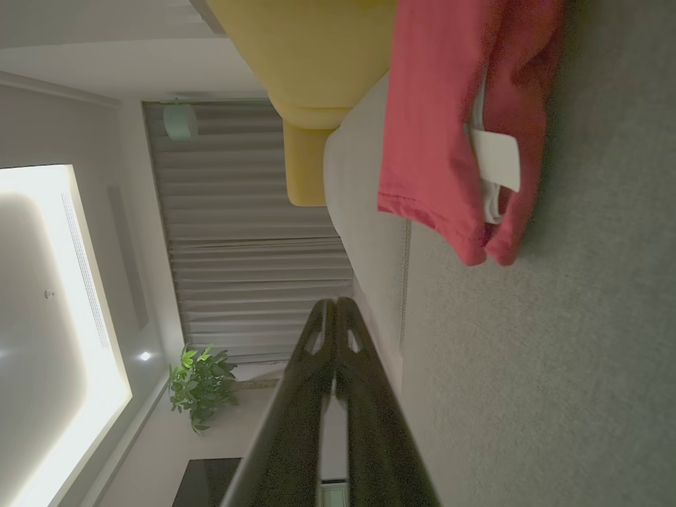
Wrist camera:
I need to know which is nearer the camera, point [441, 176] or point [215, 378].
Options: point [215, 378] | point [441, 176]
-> point [441, 176]
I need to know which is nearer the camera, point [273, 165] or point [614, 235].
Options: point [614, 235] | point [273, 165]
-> point [614, 235]
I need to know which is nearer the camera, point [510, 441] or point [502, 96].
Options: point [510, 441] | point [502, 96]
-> point [502, 96]
